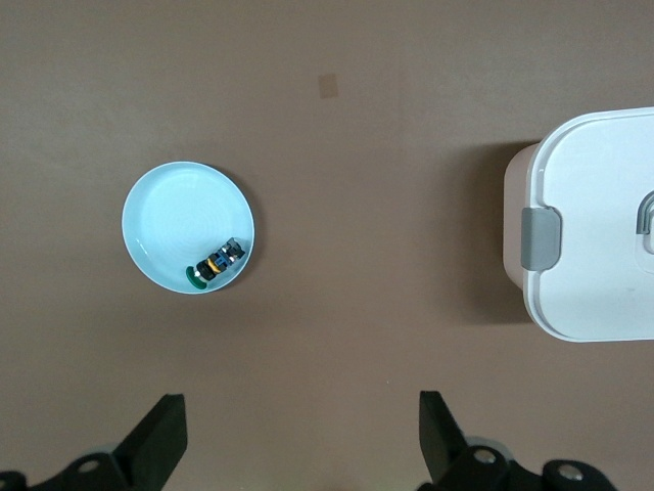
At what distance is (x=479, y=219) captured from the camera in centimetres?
54.7

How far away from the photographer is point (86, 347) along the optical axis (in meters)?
0.609

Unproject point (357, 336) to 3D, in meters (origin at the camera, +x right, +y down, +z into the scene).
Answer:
(0.040, 0.128, 0.588)

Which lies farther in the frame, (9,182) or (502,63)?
(9,182)

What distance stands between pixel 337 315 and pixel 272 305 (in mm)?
97

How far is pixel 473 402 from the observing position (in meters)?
0.602

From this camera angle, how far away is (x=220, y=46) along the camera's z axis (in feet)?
1.686

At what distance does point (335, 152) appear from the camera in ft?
1.758

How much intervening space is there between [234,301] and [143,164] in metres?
0.231

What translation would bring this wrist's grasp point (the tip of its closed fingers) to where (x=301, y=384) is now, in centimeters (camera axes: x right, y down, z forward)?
(-3.3, 14.4, 44.3)

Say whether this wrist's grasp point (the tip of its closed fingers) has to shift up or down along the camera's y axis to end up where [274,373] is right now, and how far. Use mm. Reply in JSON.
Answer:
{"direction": "down", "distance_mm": 127}

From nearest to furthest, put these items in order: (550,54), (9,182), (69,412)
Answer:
1. (550,54)
2. (9,182)
3. (69,412)

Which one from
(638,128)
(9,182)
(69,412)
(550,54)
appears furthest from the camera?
(69,412)

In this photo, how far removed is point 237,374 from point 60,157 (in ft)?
1.325

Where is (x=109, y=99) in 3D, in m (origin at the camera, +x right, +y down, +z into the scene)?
(-0.299, -0.204, 0.533)

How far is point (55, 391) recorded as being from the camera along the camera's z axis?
2.057 feet

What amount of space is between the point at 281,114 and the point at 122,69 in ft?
0.727

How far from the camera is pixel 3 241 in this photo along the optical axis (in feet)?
1.903

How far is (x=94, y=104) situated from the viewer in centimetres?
53.5

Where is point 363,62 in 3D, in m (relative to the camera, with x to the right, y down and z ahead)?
(0.043, -0.242, 0.511)

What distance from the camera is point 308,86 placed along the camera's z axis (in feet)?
1.705

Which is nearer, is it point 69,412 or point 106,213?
point 106,213

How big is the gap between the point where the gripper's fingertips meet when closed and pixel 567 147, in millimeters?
367

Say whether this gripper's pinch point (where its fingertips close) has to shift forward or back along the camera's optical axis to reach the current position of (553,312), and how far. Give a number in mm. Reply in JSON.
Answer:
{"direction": "forward", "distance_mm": 259}

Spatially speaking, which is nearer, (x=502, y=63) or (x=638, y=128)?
(x=638, y=128)

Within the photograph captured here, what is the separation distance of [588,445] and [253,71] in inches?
29.13

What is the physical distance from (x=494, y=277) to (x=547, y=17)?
34.0cm
